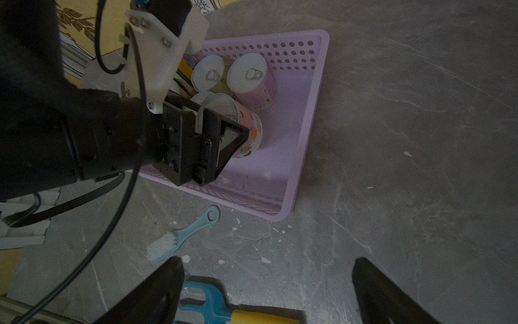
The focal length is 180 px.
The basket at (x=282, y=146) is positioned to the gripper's right.
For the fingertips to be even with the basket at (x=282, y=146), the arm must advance 9.4 inches.
